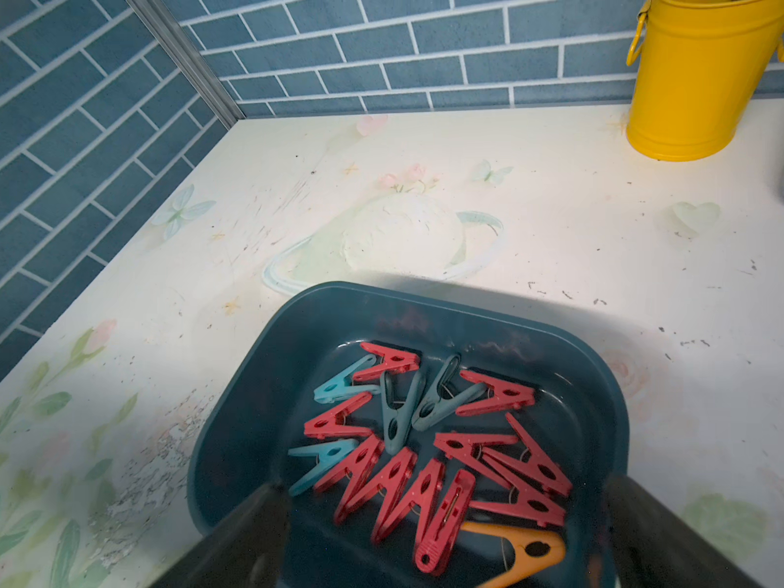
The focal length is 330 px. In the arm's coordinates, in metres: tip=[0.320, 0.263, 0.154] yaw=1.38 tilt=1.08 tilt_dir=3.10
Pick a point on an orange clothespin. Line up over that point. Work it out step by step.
Orange clothespin: pixel (538, 546)
Where the gripper would land: (497, 521)
Gap right in the image: about 0.023 m
Gap up in the image: about -0.012 m
Image right, in the arm's axes = (cos(yaw), sin(yaw)) = (cos(1.38), sin(1.38)) = (0.190, 0.982)
Image up, in the arm's axes = (-sin(yaw), cos(yaw)) = (-0.982, 0.190)
Move = gap right * image right + gap up * image up = 0.023 * (0.190, 0.982) + (-0.012) * (-0.982, 0.190) = (0.016, 0.020) m
Goal = tip + move = (0.320, 0.263) + (0.016, 0.020) = (0.336, 0.283) m
Distance to move = sqrt(0.016^2 + 0.020^2) = 0.026 m
Already lined up (within 0.02 m)? 0.026 >= 0.02, so no
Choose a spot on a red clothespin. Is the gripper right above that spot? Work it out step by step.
Red clothespin: pixel (512, 395)
Where the gripper would land: (497, 521)
Gap right in the image: about 0.017 m
Gap up in the image: about 0.075 m
Image right, in the arm's axes = (cos(yaw), sin(yaw)) = (cos(1.38), sin(1.38)) = (0.190, 0.982)
Image up, in the arm's axes = (-sin(yaw), cos(yaw)) = (-0.982, 0.190)
Move = gap right * image right + gap up * image up = 0.017 * (0.190, 0.982) + 0.075 * (-0.982, 0.190) = (-0.070, 0.031) m
Goal = tip + move = (0.320, 0.263) + (-0.070, 0.031) = (0.250, 0.294) m
Distance to move = sqrt((-0.070)^2 + 0.031^2) = 0.077 m
Lined up (within 0.02 m)? 0.077 >= 0.02, so no
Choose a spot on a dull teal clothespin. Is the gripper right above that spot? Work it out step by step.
Dull teal clothespin: pixel (330, 452)
Where the gripper would land: (497, 521)
Gap right in the image: about -0.121 m
Gap up in the image: about 0.042 m
Image right, in the arm's axes = (cos(yaw), sin(yaw)) = (cos(1.38), sin(1.38)) = (0.190, 0.982)
Image up, in the arm's axes = (-sin(yaw), cos(yaw)) = (-0.982, 0.190)
Move = gap right * image right + gap up * image up = -0.121 * (0.190, 0.982) + 0.042 * (-0.982, 0.190) = (-0.064, -0.111) m
Goal = tip + move = (0.320, 0.263) + (-0.064, -0.111) = (0.256, 0.152) m
Distance to move = sqrt((-0.064)^2 + (-0.111)^2) = 0.128 m
Lined up (within 0.02 m)? 0.128 >= 0.02, so no
